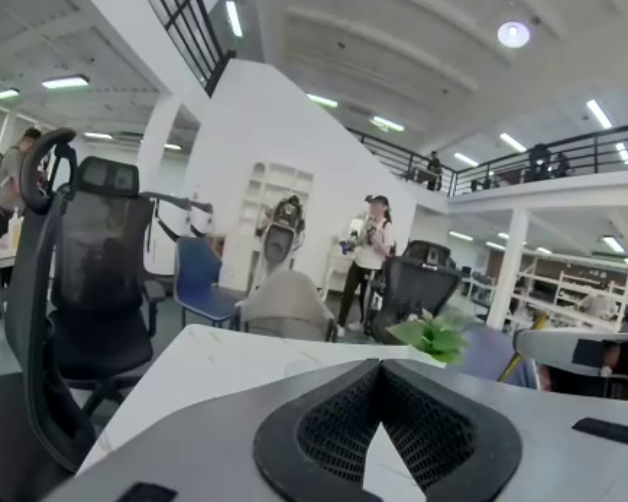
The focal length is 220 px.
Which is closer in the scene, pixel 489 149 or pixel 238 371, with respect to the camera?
pixel 238 371

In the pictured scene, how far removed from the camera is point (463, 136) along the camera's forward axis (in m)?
4.936

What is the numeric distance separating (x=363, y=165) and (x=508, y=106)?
164.03 inches

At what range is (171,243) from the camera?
2316 mm

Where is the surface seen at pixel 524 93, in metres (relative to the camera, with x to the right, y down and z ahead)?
(4.401, -3.702, 2.785)

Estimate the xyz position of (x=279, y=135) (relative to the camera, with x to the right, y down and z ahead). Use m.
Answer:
(-0.584, -1.774, 3.256)

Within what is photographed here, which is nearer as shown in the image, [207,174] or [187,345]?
[187,345]

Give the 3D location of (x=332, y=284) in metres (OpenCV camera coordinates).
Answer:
(0.275, 0.526, 3.446)

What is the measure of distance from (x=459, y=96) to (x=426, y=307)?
6.632 m

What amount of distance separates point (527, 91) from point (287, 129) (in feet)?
17.254

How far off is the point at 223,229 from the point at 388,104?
6.533m

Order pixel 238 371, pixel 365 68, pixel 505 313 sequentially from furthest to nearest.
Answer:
pixel 365 68
pixel 505 313
pixel 238 371

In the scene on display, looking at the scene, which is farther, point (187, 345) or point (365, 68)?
point (365, 68)

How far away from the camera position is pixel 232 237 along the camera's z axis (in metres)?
3.046

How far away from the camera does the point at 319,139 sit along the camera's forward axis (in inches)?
130.96

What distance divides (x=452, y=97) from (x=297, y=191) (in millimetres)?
5591

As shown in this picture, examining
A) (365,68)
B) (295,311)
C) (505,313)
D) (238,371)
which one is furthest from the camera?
(365,68)

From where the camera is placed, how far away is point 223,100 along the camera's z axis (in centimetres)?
323.4

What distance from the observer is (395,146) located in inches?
194.62

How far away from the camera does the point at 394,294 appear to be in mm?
1369

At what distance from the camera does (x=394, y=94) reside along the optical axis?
222.26 inches

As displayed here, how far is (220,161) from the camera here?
10.646 ft

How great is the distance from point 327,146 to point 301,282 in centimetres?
281.6
